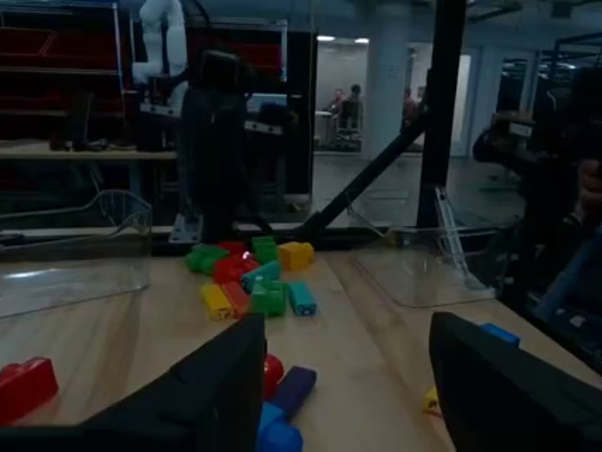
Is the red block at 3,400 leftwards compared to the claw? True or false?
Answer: true
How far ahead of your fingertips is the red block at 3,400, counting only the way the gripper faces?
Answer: 19.2 cm more.
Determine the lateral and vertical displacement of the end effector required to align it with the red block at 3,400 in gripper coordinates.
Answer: The gripper should go 24.8 cm left and 16.6 cm down.
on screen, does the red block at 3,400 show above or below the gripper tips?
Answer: In the image, the red block at 3,400 is below the gripper tips.
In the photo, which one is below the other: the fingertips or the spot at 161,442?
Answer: The spot at 161,442 appears below the fingertips in the photo.
